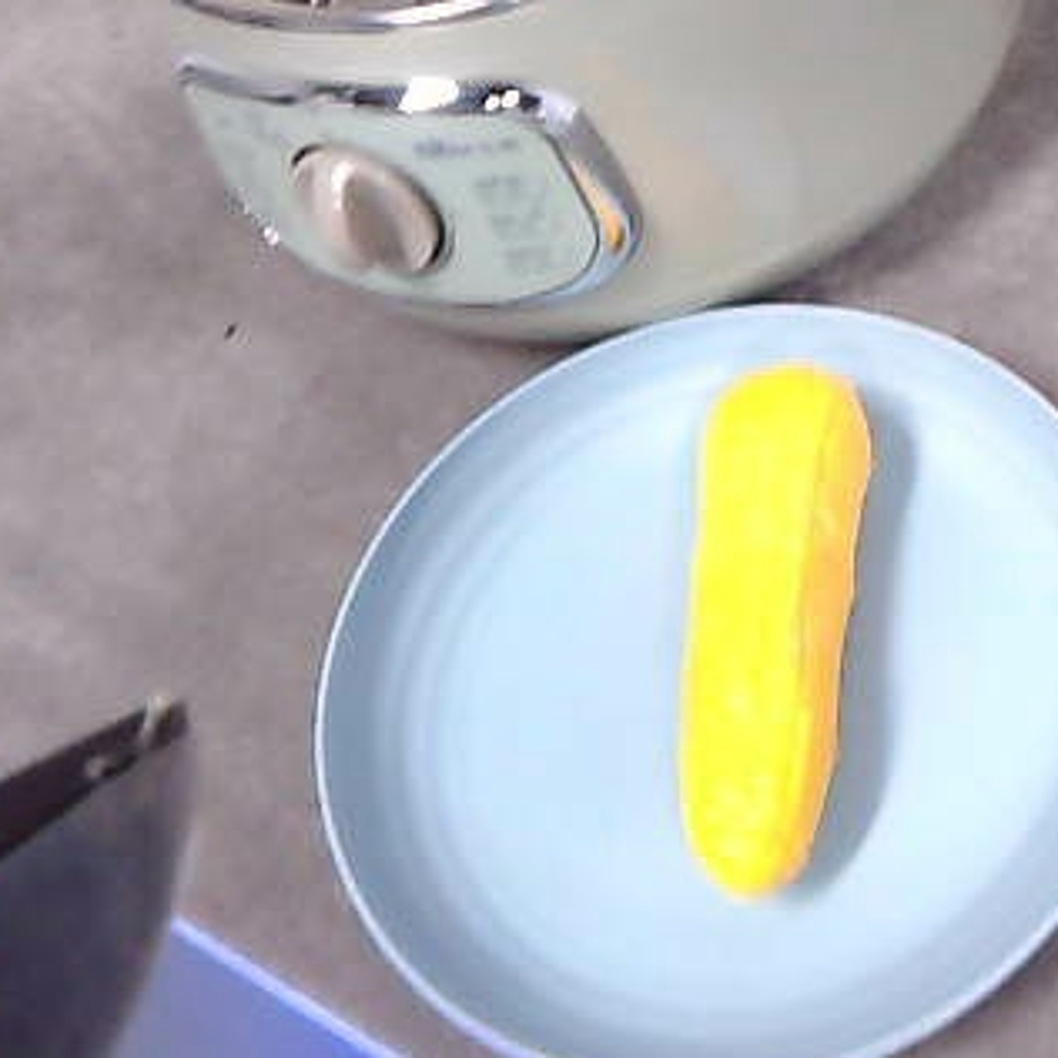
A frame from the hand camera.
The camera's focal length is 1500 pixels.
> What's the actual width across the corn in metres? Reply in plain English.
Looks like 0.035 m.
